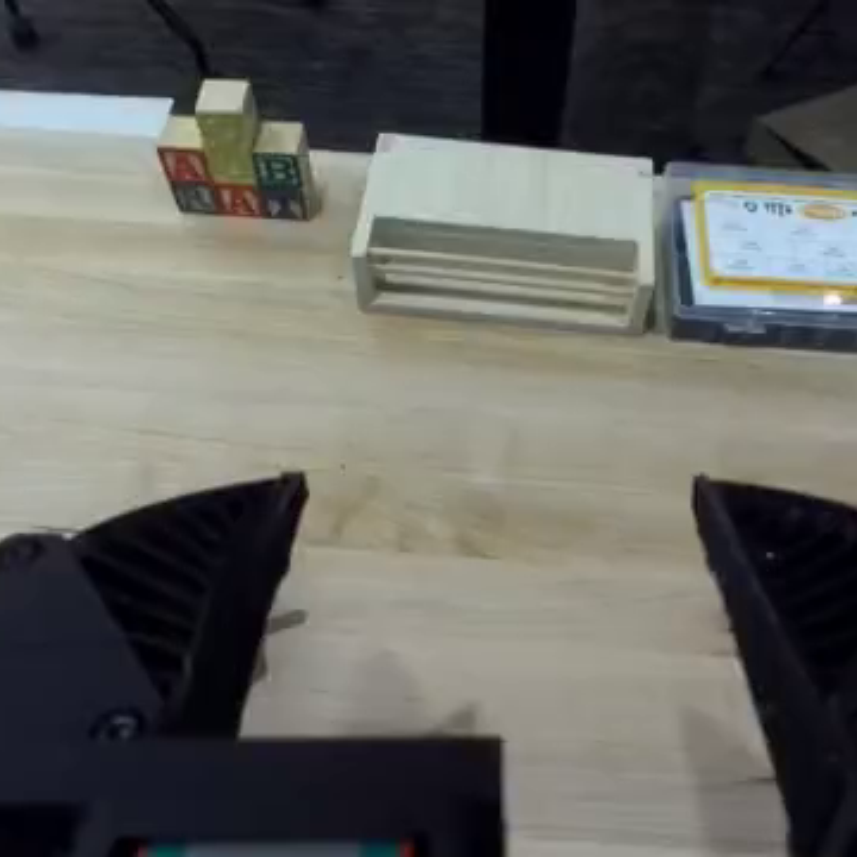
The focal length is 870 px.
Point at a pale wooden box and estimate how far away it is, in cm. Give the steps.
Location: (505, 234)
Opposite edges: (358, 220), (652, 247)
Size in the image = sqrt((652 - 358)**2 + (247 - 220)**2) = 295 px
True size ~ 18.3 cm
Depth = focal length * true size / size in the image = 870 * 18.3 / 295 = 54.0 cm
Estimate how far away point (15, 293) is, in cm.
56.2
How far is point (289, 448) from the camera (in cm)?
51.0
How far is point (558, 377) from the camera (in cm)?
54.7
